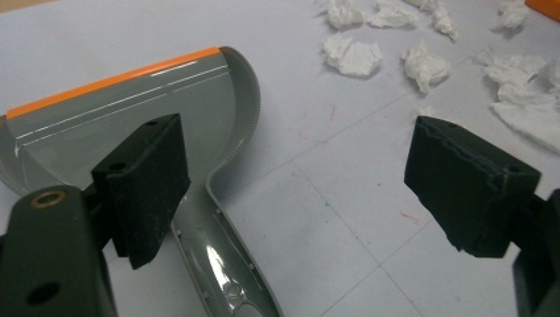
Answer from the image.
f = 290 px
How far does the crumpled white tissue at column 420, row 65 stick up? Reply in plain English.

It's 1.6 cm tall.

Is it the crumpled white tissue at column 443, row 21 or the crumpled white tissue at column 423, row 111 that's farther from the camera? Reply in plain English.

The crumpled white tissue at column 443, row 21 is deeper.

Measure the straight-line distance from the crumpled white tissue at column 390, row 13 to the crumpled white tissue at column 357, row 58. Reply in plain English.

9.4 cm

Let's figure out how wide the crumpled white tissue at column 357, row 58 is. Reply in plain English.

Close to 5.4 cm.

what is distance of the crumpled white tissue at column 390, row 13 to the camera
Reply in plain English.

Its depth is about 32.4 cm.

